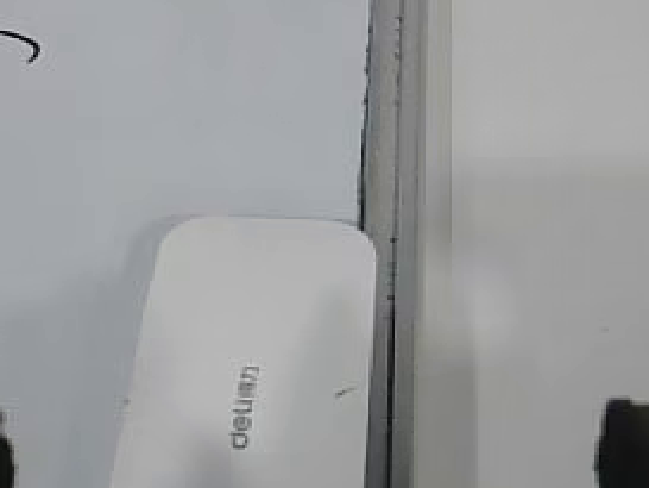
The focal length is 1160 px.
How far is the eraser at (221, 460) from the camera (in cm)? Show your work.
Actual size: about 6.1 cm
Opposite edges: (114, 450), (365, 474)
Apparent size = sqrt((365 - 114)^2 + (474 - 450)^2) = 252 px
Distance = focal length * actual size / apparent size = 1160 * 6.1 / 252 = 28.1 cm
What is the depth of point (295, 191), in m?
0.368
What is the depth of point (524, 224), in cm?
36.5
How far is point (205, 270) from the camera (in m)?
0.319
